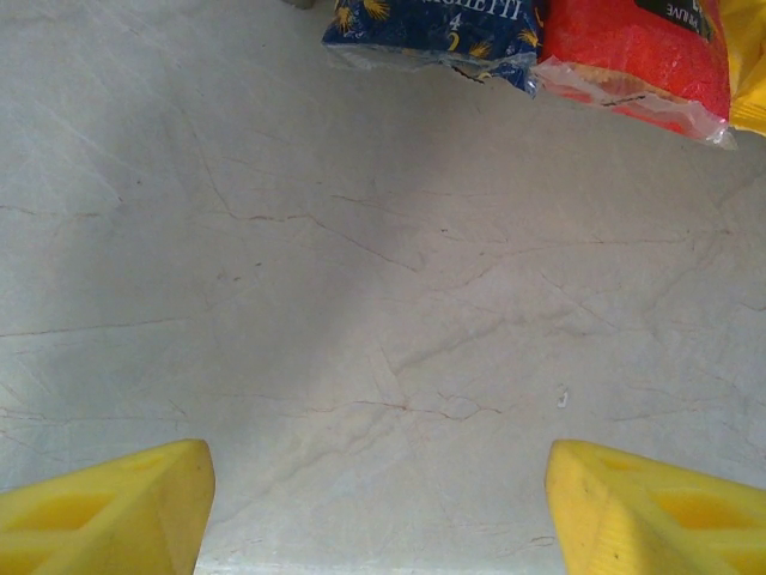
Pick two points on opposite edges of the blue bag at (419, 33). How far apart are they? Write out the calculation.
Real size: about 7.3 cm
Opposite edges: (332, 23), (540, 47)
Apparent size = sqrt((540 - 332)^2 + (47 - 23)^2) = 209 px
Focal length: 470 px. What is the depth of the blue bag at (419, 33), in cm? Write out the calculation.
Distance from the camera = focal length * real size / apparent size = 470 * 7.3 / 209 = 16.4 cm
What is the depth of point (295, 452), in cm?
21.0
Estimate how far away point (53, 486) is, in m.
0.070
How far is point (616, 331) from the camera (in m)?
0.262
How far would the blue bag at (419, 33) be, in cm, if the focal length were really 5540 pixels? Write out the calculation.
Distance from the camera = focal length * real size / apparent size = 5540 * 7.3 / 209 = 193.5 cm
